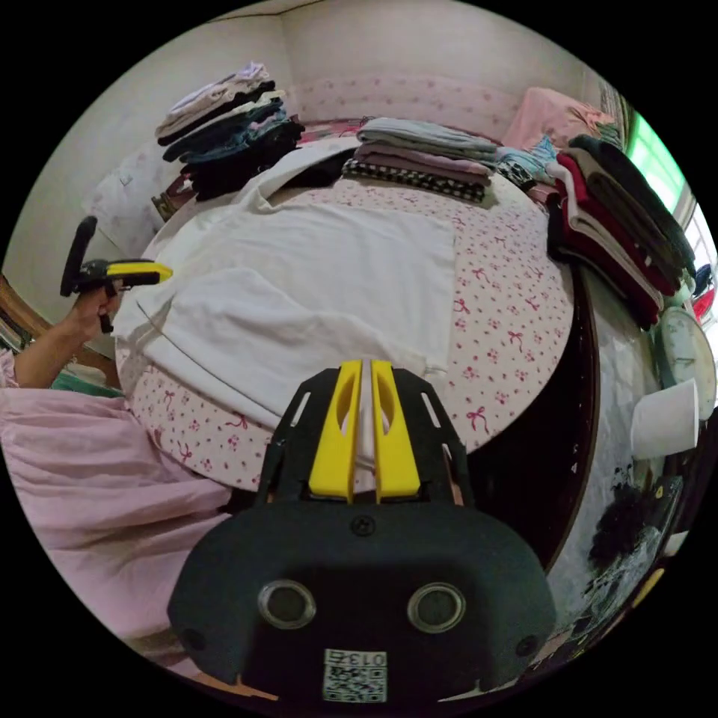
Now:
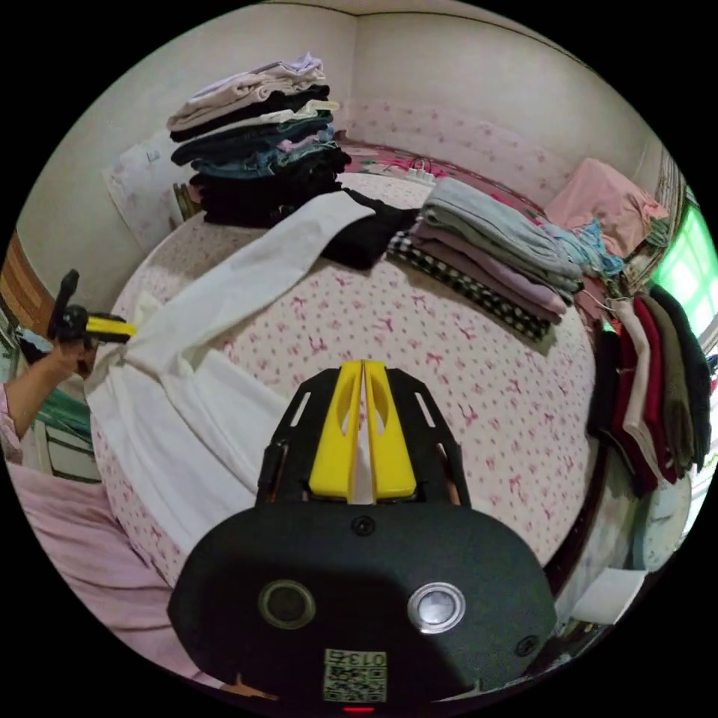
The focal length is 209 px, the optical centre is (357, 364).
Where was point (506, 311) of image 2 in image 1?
[442, 185]
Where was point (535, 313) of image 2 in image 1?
[466, 179]
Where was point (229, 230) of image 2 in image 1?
[219, 198]
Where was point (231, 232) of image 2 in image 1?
[222, 198]
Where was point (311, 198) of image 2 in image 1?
[281, 157]
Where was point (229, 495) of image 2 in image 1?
[242, 313]
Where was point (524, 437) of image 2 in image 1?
[479, 248]
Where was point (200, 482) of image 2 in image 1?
[218, 316]
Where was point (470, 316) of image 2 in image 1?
[412, 193]
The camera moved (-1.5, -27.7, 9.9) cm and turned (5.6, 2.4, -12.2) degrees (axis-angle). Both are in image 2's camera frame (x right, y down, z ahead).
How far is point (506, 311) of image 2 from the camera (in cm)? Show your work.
Match in image 1: (442, 185)
Lens distortion: too large to triangulate
Estimated depth ≈ 38.8 cm
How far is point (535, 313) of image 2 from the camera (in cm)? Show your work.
Match in image 1: (466, 179)
Lens distortion: too large to triangulate
Estimated depth ≈ 35.0 cm
